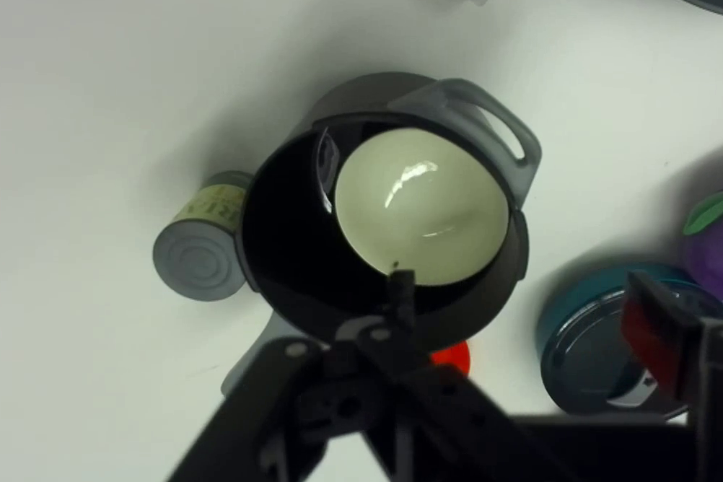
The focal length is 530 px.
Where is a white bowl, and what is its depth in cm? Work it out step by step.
Position in the image: (421, 198)
Endpoints: (348, 157), (490, 261)
Size in pixels = √((490 - 348)² + (261 - 157)²) = 176 px
Physical size ≈ 8.4 cm
Depth = focal length · physical size / size in pixels = 530 · 8.4 / 176 = 25.3 cm
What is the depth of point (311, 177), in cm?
24.9
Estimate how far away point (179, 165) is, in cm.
28.5
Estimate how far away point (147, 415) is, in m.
0.370
